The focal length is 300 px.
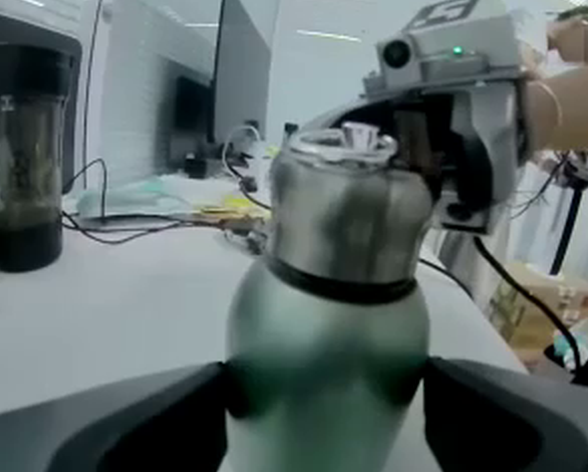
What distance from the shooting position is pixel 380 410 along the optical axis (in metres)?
0.097

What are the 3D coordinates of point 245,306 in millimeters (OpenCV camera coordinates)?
(-16, 24, 102)

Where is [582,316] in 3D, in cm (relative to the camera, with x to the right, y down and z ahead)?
(158.7, 47.6, 124.2)

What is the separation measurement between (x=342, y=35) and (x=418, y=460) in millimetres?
1831

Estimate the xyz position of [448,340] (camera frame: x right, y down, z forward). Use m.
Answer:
(0.127, 0.088, 0.227)

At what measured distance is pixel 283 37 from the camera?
4.910 ft

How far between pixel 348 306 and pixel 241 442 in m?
0.076

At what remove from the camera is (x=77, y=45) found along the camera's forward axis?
349 mm

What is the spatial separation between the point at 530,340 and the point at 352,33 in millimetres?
1869

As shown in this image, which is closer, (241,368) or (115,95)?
(241,368)

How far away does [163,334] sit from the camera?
0.200 metres

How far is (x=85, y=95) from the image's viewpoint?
0.434 metres

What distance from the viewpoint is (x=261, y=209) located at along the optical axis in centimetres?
49.0

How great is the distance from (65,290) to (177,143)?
2.072 ft

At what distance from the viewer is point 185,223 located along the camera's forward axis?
0.412 metres

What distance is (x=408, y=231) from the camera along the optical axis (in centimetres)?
8.8

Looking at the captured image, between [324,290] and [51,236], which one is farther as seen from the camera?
[51,236]

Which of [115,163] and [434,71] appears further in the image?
[115,163]

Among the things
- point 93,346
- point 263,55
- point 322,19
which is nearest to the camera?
point 93,346

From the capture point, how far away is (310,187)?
84 millimetres

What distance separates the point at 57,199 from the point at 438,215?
0.327 m

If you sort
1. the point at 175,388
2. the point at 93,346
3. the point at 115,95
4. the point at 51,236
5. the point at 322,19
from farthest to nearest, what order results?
the point at 322,19
the point at 115,95
the point at 51,236
the point at 93,346
the point at 175,388

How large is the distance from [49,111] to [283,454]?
295mm
